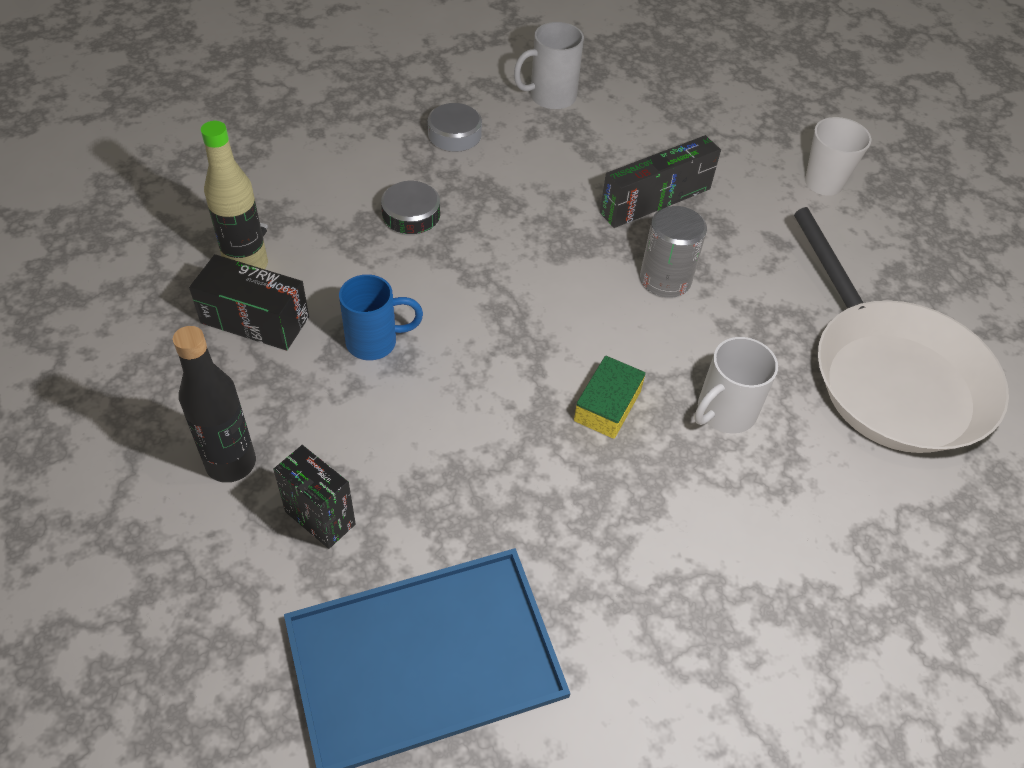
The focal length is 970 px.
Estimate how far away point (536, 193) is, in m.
1.468
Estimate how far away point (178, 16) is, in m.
1.702
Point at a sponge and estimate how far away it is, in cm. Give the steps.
Location: (609, 396)
Opposite edges: (591, 428), (626, 364)
Span in pixels = sqrt((626 - 591)**2 + (428 - 364)**2) = 73 px
Actual span ~ 9.5 cm
Depth = focal length * actual span / span in pixels = 970 * 9.5 / 73 = 126.2 cm
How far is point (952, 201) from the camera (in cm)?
150.2
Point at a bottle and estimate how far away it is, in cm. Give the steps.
Location: (212, 410)
Opposite edges: (183, 412), (237, 394)
Span in pixels = sqrt((237 - 183)**2 + (412 - 394)**2) = 57 px
Actual span ~ 5.9 cm
Depth = focal length * actual span / span in pixels = 970 * 5.9 / 57 = 100.4 cm
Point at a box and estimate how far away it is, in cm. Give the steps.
Location: (659, 181)
Opposite edges: (601, 204), (718, 157)
Span in pixels = sqrt((718 - 601)**2 + (204 - 157)**2) = 126 px
Actual span ~ 19.4 cm
Depth = focal length * actual span / span in pixels = 970 * 19.4 / 126 = 149.3 cm
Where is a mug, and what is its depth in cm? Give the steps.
Location: (375, 325)
Opposite edges: (343, 285), (395, 339)
Span in pixels = sqrt((395 - 343)**2 + (339 - 285)**2) = 75 px
Actual span ~ 9.5 cm
Depth = focal length * actual span / span in pixels = 970 * 9.5 / 75 = 122.9 cm
